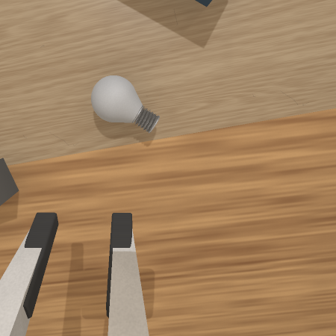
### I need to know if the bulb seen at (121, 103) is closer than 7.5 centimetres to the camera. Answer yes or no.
no

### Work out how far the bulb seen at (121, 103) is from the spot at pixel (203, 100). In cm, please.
approximately 6.4 centimetres

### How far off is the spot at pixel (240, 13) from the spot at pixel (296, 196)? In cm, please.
approximately 14.0 centimetres

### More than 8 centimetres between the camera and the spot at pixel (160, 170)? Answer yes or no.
yes

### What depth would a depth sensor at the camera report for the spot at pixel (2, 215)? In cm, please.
approximately 19.4 centimetres

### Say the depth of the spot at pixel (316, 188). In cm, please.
approximately 22.2 centimetres

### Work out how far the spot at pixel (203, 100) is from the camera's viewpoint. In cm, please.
approximately 19.3 centimetres

